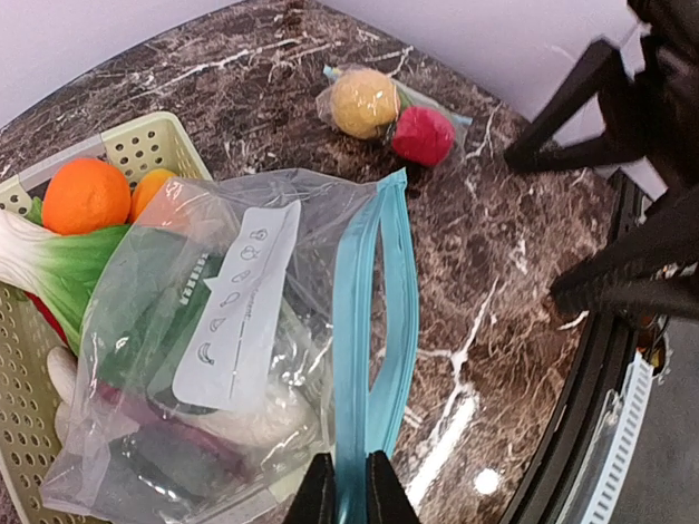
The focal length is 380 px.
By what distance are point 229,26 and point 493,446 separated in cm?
65.2

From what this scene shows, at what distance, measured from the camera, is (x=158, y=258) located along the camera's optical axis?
165mm

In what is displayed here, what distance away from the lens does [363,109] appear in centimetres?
36.9

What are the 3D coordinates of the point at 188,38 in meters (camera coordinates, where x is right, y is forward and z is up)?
(-0.240, 0.474, 0.338)

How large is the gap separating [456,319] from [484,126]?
0.302 meters

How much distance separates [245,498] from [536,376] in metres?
0.279

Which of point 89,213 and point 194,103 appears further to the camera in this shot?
point 194,103

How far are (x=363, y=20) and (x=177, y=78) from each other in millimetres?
400

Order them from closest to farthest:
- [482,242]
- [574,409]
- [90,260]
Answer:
[90,260]
[574,409]
[482,242]

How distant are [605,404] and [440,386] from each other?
7.73 inches

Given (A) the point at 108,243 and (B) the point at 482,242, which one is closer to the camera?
(A) the point at 108,243

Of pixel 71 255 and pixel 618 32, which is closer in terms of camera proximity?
pixel 71 255

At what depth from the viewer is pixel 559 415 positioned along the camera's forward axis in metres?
0.306

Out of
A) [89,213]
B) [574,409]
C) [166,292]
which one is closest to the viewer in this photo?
[166,292]

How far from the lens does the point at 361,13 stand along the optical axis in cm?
62.9

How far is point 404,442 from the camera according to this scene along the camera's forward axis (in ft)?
0.896

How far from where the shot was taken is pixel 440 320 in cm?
33.0

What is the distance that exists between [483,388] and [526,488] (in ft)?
0.336

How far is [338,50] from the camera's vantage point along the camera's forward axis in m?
0.513

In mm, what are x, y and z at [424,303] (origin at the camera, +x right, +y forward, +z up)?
(66, 335, -37)

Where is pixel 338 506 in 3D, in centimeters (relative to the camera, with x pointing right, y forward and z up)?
(-0.2, 7.7, -5.7)

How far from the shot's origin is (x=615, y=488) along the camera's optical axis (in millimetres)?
272

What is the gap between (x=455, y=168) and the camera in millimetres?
430
